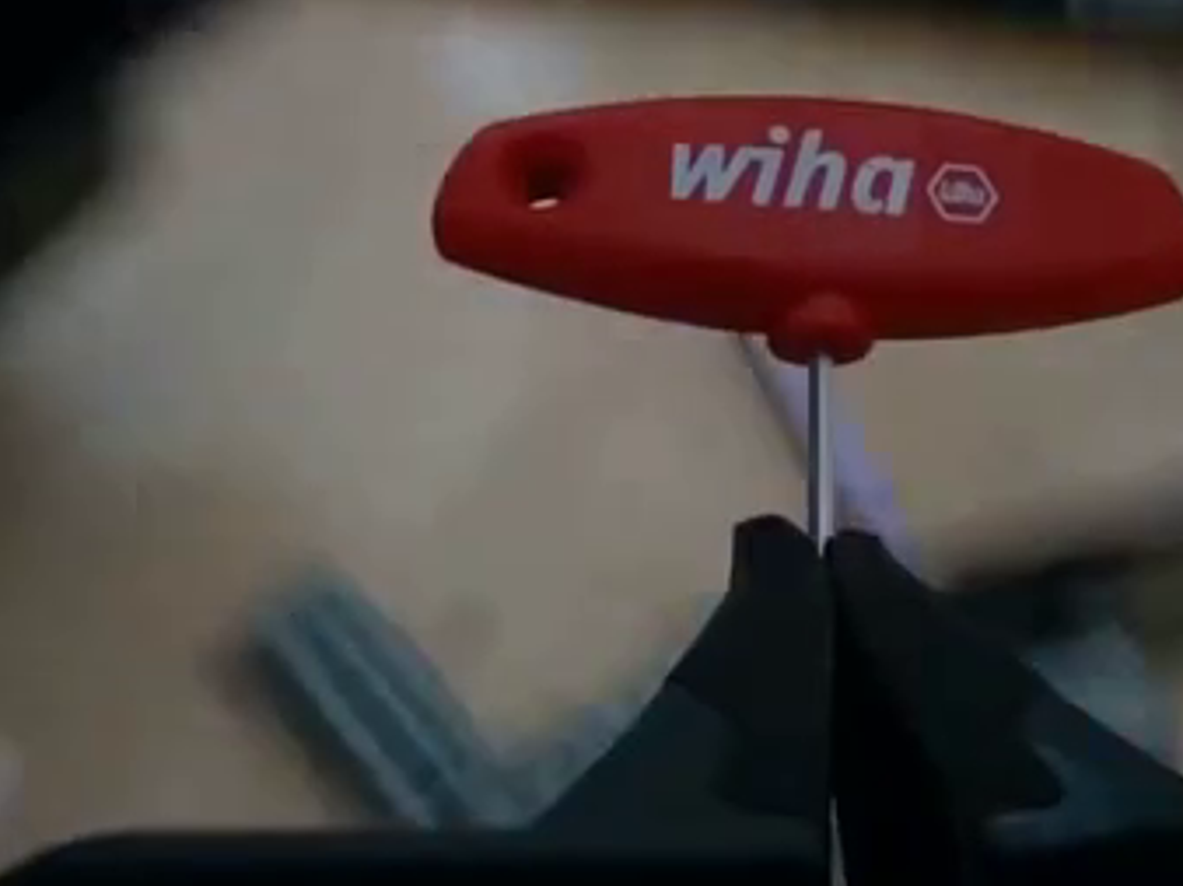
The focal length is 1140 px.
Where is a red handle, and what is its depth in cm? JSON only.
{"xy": [624, 197], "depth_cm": 11.4}
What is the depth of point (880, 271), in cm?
11.2
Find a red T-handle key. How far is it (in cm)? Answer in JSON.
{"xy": [824, 225], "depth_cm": 11.3}
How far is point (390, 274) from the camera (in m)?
0.302
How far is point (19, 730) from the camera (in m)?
0.204
